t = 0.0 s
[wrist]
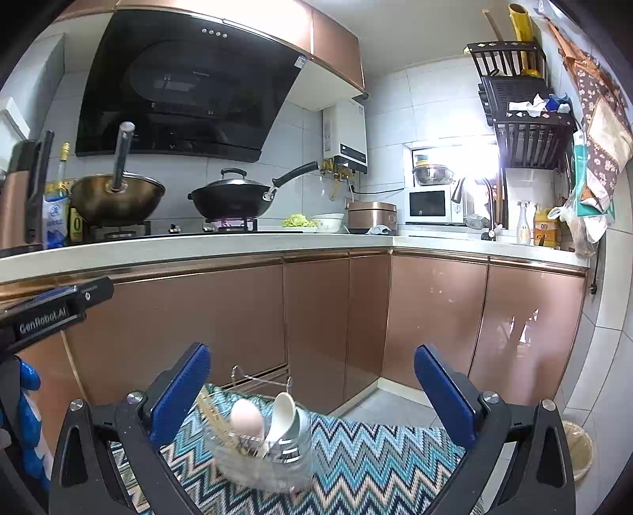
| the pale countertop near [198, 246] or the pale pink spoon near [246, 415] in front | pale pink spoon |
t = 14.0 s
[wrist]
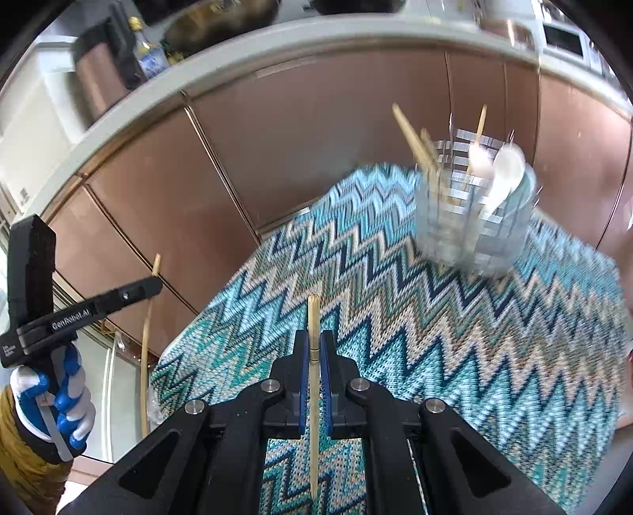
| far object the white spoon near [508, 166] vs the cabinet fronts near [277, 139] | cabinet fronts |
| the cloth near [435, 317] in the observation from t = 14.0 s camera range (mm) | 244 |
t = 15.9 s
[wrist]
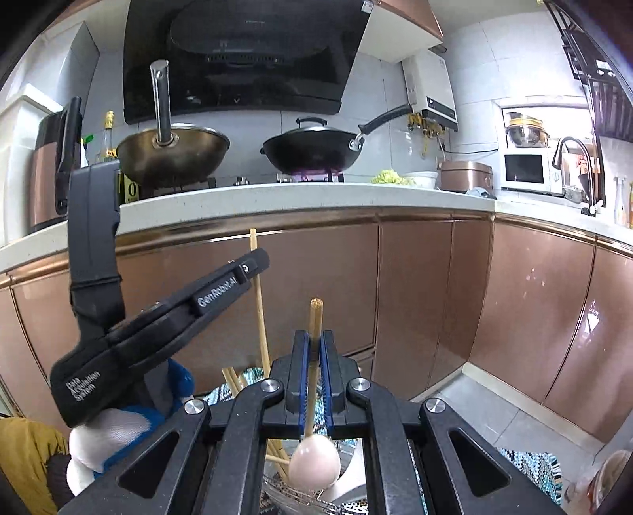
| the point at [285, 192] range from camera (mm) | 392 |
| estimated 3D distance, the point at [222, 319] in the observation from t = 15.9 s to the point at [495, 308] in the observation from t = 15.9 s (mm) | 972 |
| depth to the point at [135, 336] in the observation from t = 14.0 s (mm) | 600 |
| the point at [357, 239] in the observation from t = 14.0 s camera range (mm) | 355 |
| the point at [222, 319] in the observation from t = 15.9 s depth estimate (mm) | 408 |
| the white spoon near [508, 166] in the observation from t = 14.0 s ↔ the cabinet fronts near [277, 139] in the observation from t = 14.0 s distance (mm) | 377 |
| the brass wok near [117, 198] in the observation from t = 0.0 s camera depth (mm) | 453 |
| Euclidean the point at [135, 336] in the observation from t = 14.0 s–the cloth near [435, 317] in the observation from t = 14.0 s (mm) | 796 |
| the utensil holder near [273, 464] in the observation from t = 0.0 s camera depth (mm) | 223 |
